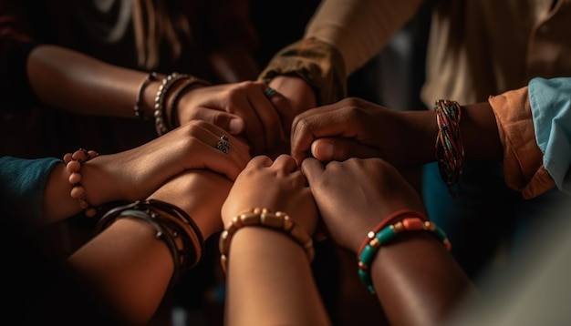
Which is the more distant of the multicolored bracelet @ x=449, y=144 and the spot at pixel x=557, y=267? the multicolored bracelet @ x=449, y=144
Which sits closer to the camera, the spot at pixel x=565, y=11 or the stacked bracelet @ x=164, y=230, in this frame? the stacked bracelet @ x=164, y=230
Measure the multicolored bracelet @ x=449, y=144 to the turquoise beaded bracelet @ x=388, y=238, straight line. Use centimeters. A rough figure will do. about 16 cm
How far away from the viewer does the turquoise beaded bracelet @ x=388, y=238 sit? Use centimeters. A rough figure will do. about 67 cm
I want to know how far the spot at pixel x=29, y=268 is from the camera. Use centimeters. A rough figure will do. about 59 cm
Distance of the spot at pixel x=375, y=258 from the lens? Use centimeters. A rough figure will do. about 67 cm
